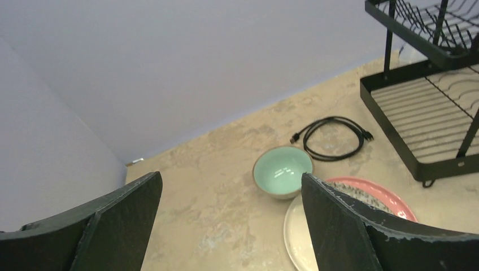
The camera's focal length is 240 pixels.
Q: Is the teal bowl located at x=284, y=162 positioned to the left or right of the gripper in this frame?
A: Right.
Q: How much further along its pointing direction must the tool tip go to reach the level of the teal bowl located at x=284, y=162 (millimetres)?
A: 219 millimetres.
